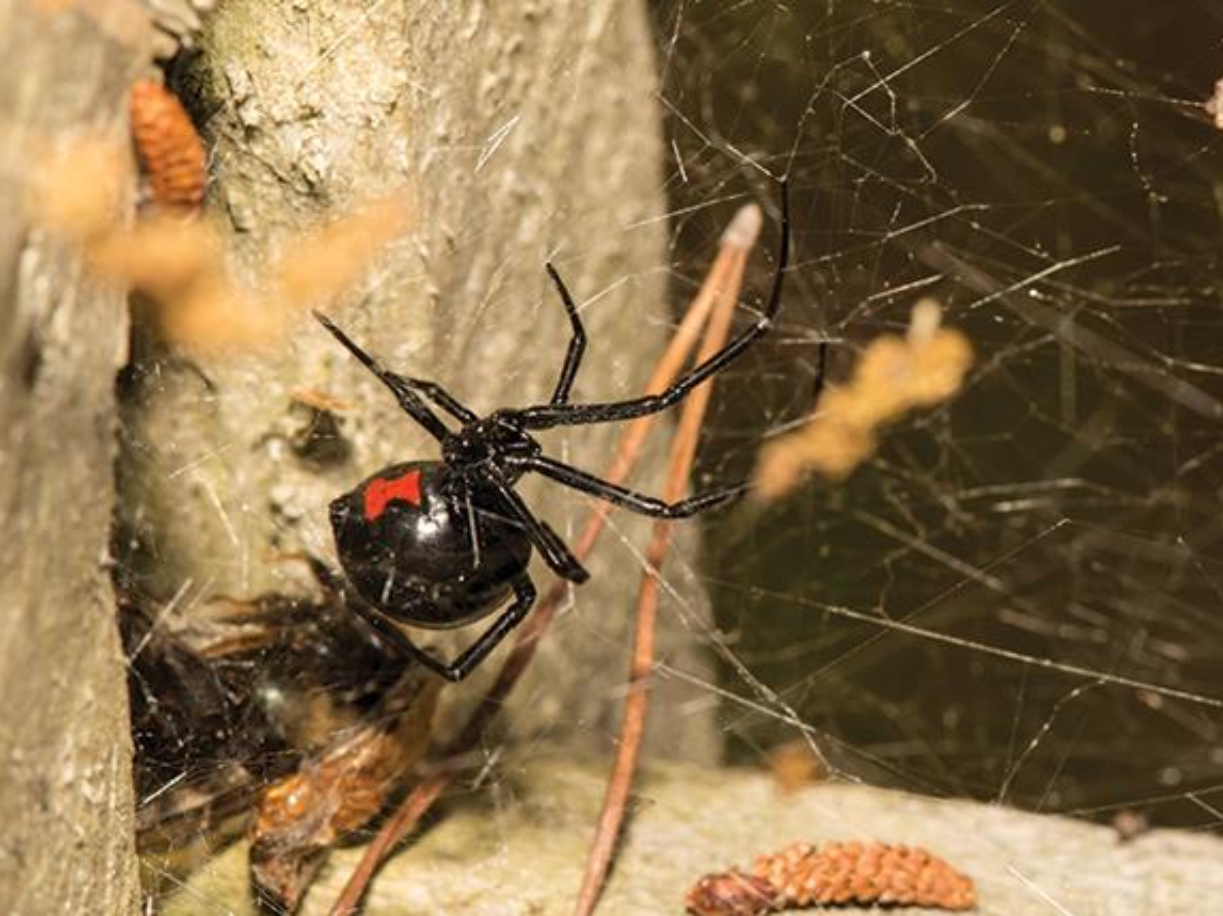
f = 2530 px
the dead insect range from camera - 13.1 cm
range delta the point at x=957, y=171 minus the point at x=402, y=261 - 2.4 cm
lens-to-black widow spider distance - 13.7 cm
